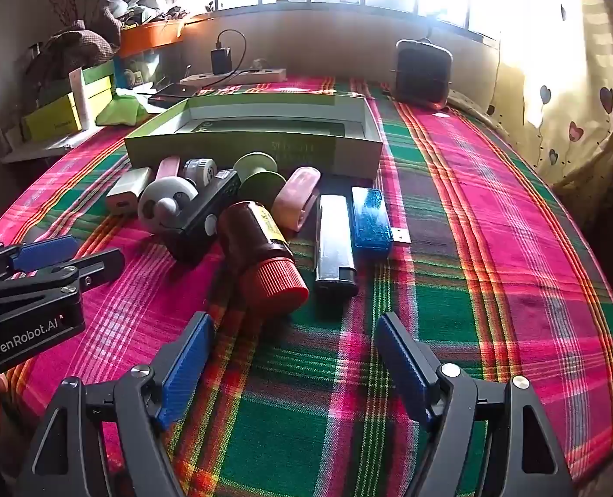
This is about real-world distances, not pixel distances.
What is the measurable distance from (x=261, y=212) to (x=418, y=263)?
3.81 inches

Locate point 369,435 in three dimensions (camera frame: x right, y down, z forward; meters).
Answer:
(0.027, 0.075, 0.087)

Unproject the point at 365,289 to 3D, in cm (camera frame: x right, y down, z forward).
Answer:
(3.2, 2.2, 14.0)

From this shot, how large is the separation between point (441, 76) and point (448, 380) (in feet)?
1.70

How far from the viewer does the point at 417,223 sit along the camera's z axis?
0.18m

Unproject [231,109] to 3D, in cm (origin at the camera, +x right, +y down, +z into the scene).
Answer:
(-9.8, -18.7, 31.3)

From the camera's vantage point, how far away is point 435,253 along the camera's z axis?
16.0 cm

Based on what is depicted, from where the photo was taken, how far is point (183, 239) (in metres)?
0.13

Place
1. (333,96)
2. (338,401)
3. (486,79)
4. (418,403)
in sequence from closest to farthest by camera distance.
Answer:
(418,403)
(338,401)
(333,96)
(486,79)

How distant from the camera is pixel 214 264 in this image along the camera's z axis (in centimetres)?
14.8

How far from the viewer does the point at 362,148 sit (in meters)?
0.20

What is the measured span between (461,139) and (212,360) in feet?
1.34

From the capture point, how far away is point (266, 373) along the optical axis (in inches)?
4.18

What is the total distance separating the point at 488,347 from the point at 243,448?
12.9 centimetres

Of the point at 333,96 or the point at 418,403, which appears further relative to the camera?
the point at 333,96

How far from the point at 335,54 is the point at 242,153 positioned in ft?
1.87

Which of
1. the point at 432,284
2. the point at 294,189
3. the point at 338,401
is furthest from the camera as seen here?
the point at 294,189

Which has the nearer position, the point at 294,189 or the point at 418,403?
the point at 418,403

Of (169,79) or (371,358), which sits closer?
(371,358)

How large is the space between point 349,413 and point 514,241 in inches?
7.39

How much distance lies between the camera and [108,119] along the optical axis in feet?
1.05

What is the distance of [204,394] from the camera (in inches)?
3.79

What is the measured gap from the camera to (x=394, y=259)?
6.13 inches
